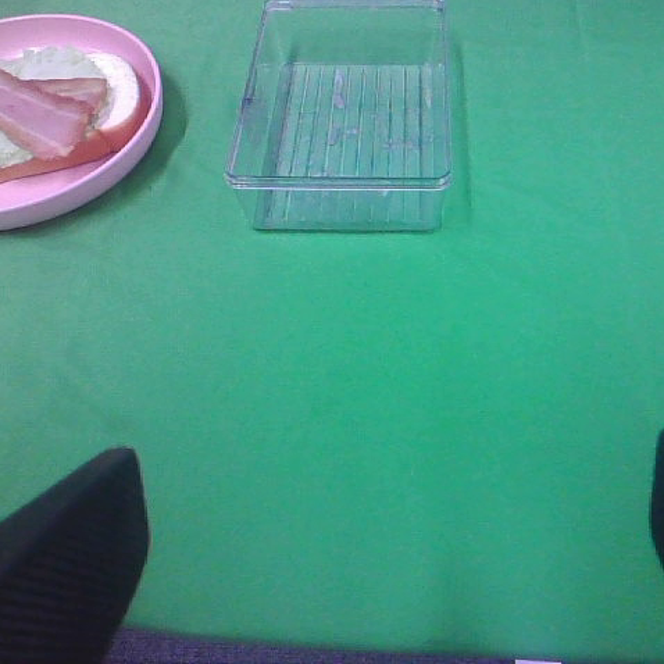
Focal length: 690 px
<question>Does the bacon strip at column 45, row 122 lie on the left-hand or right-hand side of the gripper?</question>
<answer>Left</answer>
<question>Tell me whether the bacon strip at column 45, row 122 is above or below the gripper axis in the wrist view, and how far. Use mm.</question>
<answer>20 mm up</answer>
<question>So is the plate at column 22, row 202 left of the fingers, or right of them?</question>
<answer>Left</answer>
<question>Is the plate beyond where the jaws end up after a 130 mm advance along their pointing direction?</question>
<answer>Yes</answer>
